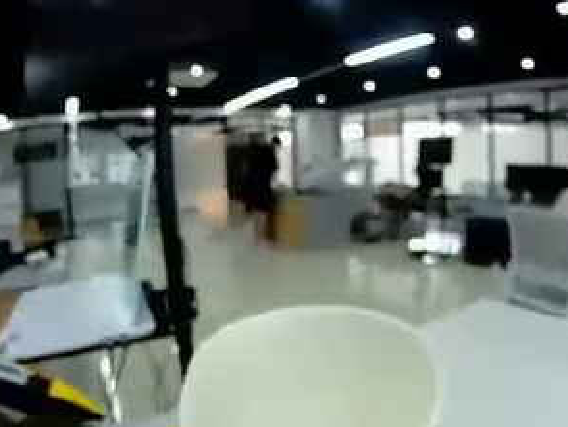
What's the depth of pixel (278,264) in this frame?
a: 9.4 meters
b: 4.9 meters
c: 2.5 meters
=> b
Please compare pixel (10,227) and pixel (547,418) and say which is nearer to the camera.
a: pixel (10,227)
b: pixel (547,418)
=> b
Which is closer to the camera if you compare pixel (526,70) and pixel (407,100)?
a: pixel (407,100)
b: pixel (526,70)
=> b
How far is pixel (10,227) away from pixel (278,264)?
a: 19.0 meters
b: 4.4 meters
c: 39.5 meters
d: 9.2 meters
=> b
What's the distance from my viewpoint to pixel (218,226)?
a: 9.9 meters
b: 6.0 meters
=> b
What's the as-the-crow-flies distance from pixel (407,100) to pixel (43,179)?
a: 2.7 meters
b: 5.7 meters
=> b
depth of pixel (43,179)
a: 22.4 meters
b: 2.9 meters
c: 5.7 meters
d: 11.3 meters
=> c
